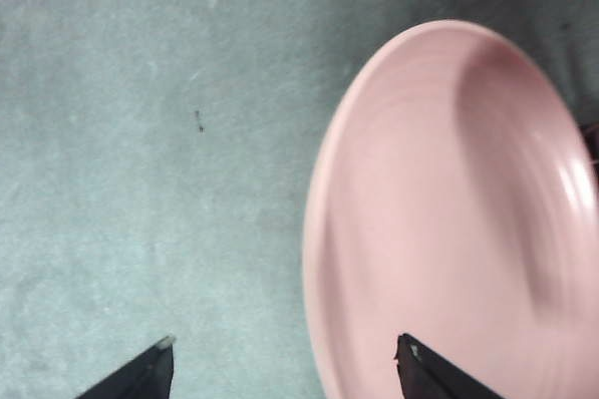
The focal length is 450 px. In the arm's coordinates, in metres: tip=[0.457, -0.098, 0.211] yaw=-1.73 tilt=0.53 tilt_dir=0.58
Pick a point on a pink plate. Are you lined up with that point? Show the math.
Pink plate: pixel (453, 230)
Going straight down, the gripper lands at: (348, 318)
Gap right in the image: about 0.038 m
Gap up in the image: about 0.037 m
Image right, in the arm's axes = (cos(yaw), sin(yaw)) = (cos(-1.73), sin(-1.73)) = (-0.159, -0.987)
Image up, in the arm's axes = (-sin(yaw), cos(yaw)) = (0.987, -0.159)
Move = gap right * image right + gap up * image up = 0.038 * (-0.159, -0.987) + 0.037 * (0.987, -0.159) = (0.030, -0.043) m
Goal = tip + move = (0.457, -0.098) + (0.030, -0.043) = (0.487, -0.141) m
Distance to move = sqrt(0.030^2 + (-0.043)^2) = 0.052 m
Lined up (within 0.02 m)? 0.052 >= 0.02, so no
